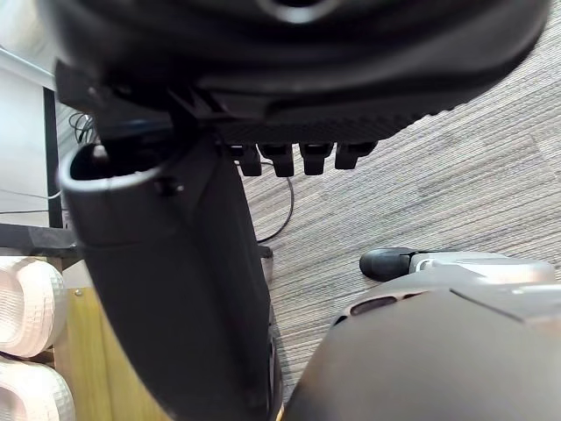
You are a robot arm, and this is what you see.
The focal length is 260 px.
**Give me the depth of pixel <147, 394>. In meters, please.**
0.31 m

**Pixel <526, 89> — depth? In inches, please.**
19 in

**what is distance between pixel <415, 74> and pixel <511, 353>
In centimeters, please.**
8 cm

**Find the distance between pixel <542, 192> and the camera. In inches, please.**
18 in

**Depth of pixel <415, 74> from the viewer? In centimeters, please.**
4 cm

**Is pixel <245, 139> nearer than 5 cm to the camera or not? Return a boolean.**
False

